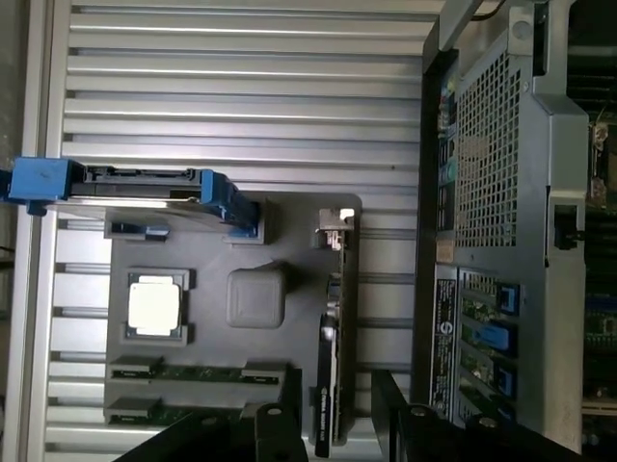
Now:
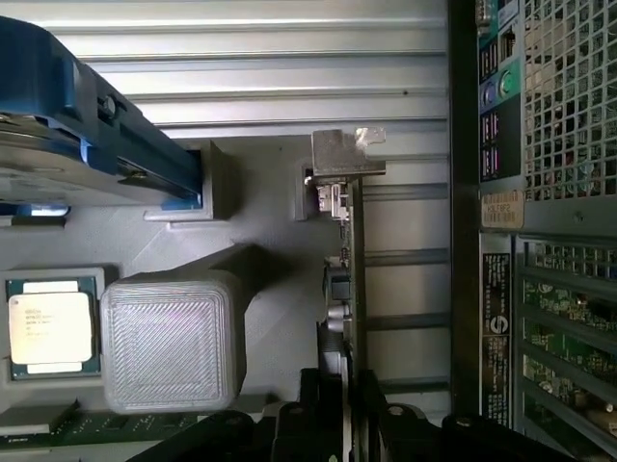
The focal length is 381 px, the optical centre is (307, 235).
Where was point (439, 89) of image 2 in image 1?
[415, 166]
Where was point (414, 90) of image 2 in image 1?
[398, 166]
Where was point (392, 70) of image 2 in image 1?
[385, 152]
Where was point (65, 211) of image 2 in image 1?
[166, 232]
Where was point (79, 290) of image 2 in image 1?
[173, 283]
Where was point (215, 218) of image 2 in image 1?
[264, 243]
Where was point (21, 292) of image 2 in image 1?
[138, 281]
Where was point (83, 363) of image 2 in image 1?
[171, 330]
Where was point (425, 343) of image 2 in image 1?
[396, 338]
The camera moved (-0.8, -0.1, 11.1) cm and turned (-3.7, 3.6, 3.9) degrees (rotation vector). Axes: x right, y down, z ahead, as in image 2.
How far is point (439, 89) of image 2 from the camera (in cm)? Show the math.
Match in image 1: (415, 166)
Lens distortion: small
Without the rotation = (415, 166) rotated by (3.7, -3.6, -3.9) degrees = (385, 135)
Shift in x = 385 - 439 = -54 px
Pixels from centre = 385 - 307 = 78 px
Depth = (focal length * move right - pixels from centre * move ahead) / shift = (381 * (-0.8) - 78 * 11.1) / (-54) = (-304.8 - 865.8) / (-54) = -1170.6 / (-54) = 21.7 cm
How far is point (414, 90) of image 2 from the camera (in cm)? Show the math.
Match in image 1: (398, 166)
Lens distortion: small
Without the rotation = (398, 166) rotated by (3.7, -3.6, -3.9) degrees = (368, 136)
Shift in x = 368 - 414 = -46 px
Pixels from centre = 368 - 307 = 61 px
Depth = (focal length * move right - pixels from centre * move ahead) / shift = (381 * (-0.8) - 61 * 11.1) / (-46) = (-304.8 - 677.1) / (-46) = -981.9 / (-46) = 21.3 cm
